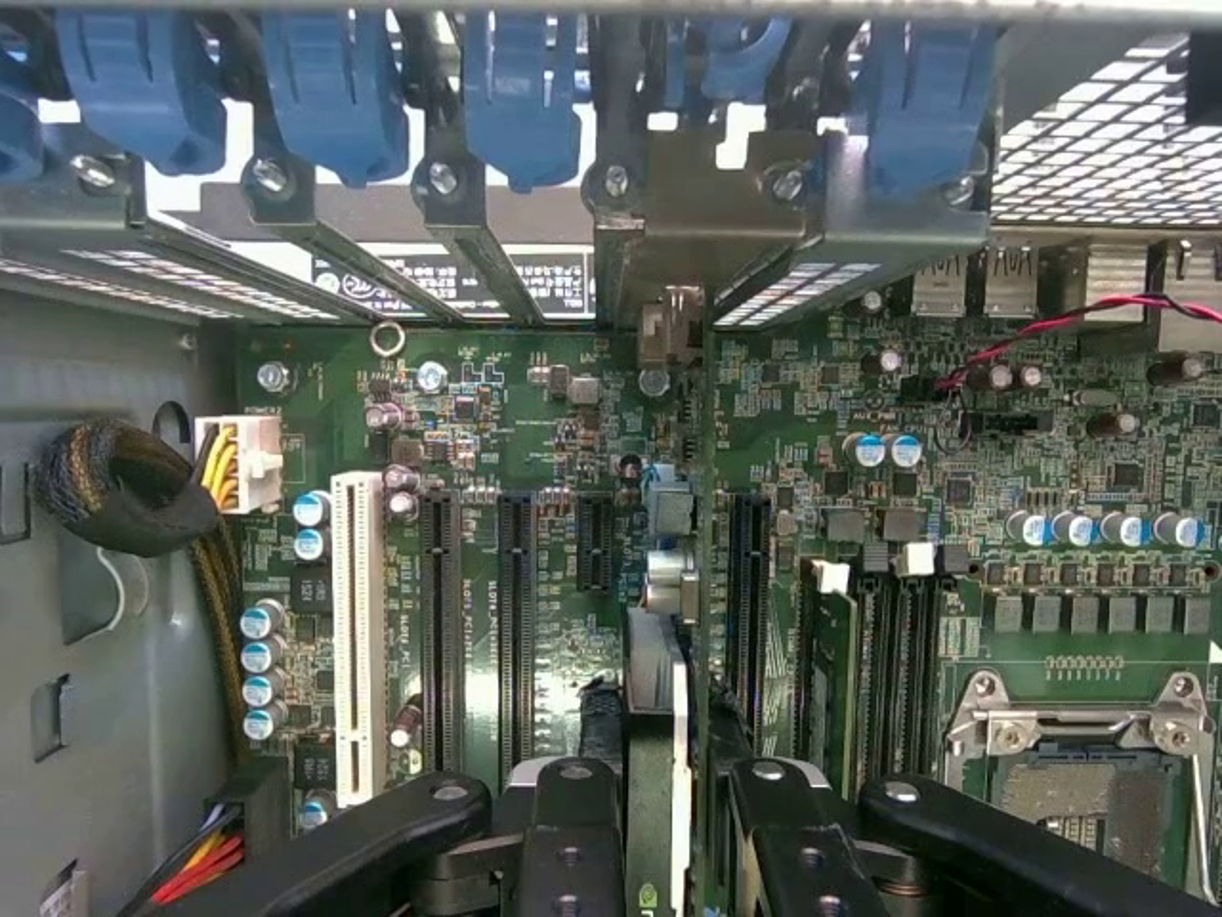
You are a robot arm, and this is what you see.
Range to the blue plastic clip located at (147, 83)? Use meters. 0.074
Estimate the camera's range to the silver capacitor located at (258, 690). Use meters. 0.195
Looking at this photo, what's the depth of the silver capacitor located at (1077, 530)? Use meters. 0.194
